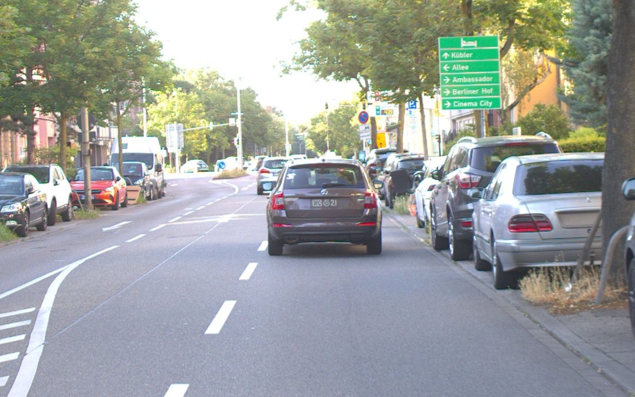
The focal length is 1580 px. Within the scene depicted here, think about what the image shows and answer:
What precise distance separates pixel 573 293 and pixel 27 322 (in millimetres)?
5188

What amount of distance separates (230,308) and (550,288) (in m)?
3.13

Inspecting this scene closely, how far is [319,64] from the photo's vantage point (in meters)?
71.3

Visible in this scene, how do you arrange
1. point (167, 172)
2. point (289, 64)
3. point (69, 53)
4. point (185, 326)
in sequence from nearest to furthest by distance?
point (185, 326) → point (69, 53) → point (167, 172) → point (289, 64)

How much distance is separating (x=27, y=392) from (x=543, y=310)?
6054mm

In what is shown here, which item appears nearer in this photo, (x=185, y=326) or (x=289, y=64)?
(x=185, y=326)

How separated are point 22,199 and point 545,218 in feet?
71.0

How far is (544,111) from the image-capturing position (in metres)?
67.8

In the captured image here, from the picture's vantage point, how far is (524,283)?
55.1ft

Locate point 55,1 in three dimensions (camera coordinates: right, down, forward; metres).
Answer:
(-7.38, -5.51, 44.33)

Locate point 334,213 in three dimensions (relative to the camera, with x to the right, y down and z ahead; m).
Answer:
(0.24, 0.22, 22.66)

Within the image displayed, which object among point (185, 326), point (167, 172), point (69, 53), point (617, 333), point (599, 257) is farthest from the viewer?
point (167, 172)

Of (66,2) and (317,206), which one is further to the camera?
(66,2)

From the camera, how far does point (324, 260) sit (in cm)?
2264

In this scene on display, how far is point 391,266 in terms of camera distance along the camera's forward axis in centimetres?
2094

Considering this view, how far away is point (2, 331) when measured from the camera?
46.7ft

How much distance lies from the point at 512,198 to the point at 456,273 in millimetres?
2690

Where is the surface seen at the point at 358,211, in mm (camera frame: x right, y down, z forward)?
(593, 181, 22650)

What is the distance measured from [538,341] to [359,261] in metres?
9.47

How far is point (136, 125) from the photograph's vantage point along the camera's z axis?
59.1 metres

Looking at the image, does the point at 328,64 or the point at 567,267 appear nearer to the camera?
the point at 567,267

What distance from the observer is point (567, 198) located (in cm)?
1618

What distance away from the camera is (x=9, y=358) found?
12070mm
